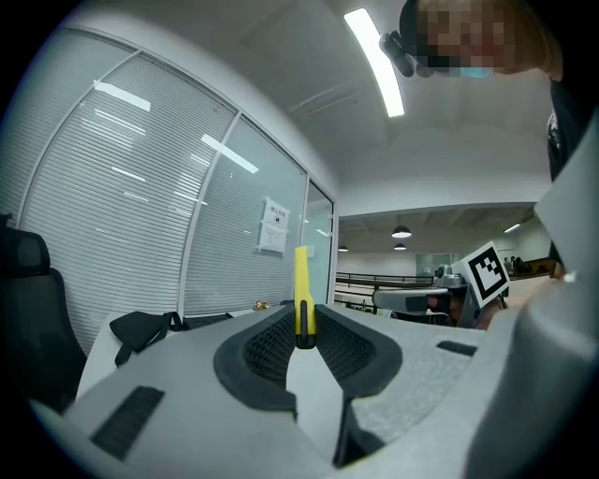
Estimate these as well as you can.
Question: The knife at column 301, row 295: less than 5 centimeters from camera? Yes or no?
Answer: no

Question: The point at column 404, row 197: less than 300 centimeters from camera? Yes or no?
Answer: yes

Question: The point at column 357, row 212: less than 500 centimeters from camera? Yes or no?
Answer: yes

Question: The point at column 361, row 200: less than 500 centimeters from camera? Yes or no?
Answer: yes

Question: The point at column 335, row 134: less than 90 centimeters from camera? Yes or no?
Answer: no

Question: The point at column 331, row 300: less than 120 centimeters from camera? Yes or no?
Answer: no

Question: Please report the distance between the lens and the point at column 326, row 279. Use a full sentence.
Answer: The z-distance from the camera to the point at column 326, row 279 is 217 centimeters.

